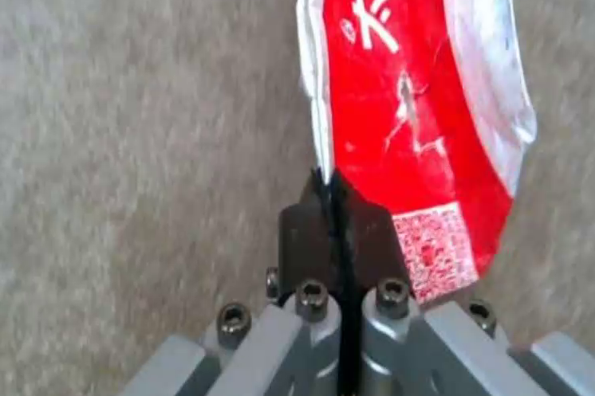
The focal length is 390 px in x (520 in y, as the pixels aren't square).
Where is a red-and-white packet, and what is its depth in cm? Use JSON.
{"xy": [414, 80], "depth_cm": 15.2}
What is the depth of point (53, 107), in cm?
18.5
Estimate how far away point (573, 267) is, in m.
0.168
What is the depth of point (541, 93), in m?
0.205
